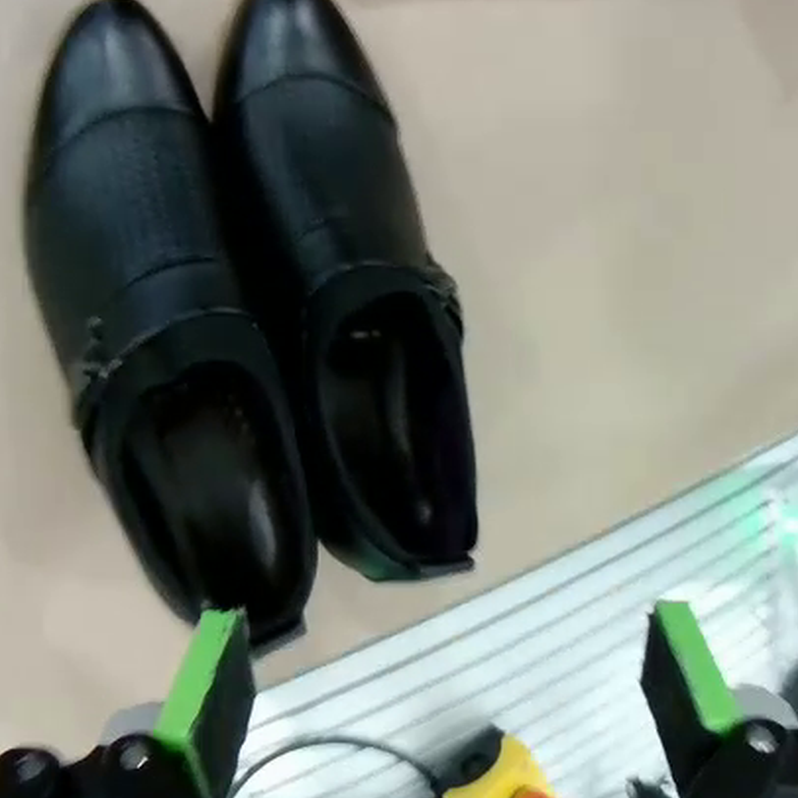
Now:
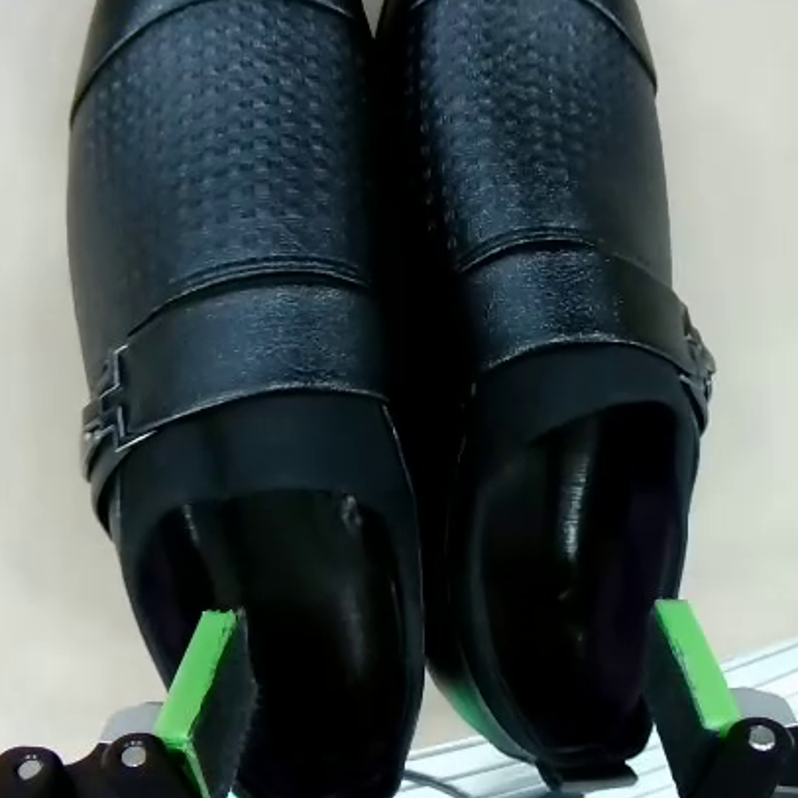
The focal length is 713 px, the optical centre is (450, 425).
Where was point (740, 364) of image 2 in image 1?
[506, 307]
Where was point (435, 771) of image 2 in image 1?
[373, 731]
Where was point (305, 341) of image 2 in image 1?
[201, 291]
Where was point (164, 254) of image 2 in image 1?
[110, 264]
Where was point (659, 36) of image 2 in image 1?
[401, 91]
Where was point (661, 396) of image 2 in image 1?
[409, 290]
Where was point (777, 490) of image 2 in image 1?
[564, 398]
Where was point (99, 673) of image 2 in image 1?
[77, 625]
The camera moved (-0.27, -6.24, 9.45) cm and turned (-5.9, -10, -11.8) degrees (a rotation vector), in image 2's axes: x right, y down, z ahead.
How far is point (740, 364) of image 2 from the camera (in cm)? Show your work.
Match in image 1: (506, 307)
Lens distortion: too large to triangulate
Depth by eye ≈ 25.8 cm
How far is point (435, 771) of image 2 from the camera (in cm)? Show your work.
Match in image 1: (373, 731)
Lens distortion: too large to triangulate
Depth by eye ≈ 45.8 cm
